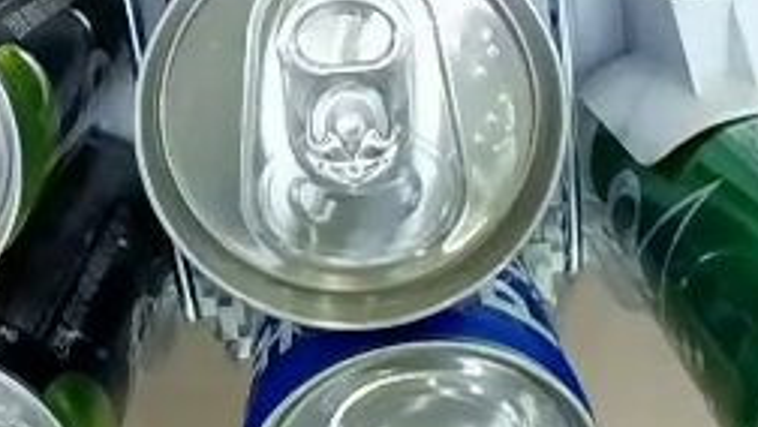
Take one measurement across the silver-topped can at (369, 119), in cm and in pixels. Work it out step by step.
Real size ≈ 5.0 cm
Opposite edges: (176, 1), (534, 221)
Size in the image = sqrt((534 - 176)^2 + (221 - 1)^2) = 420 px
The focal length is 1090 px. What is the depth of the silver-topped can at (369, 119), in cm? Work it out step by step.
Distance from the camera = focal length * real size / size in the image = 1090 * 5.0 / 420 = 13.0 cm
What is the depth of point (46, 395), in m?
0.164
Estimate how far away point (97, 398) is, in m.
0.181
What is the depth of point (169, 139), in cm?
12.9
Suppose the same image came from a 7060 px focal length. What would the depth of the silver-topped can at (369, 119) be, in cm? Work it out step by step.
Distance from the camera = focal length * real size / size in the image = 7060 * 5.0 / 420 = 84.0 cm
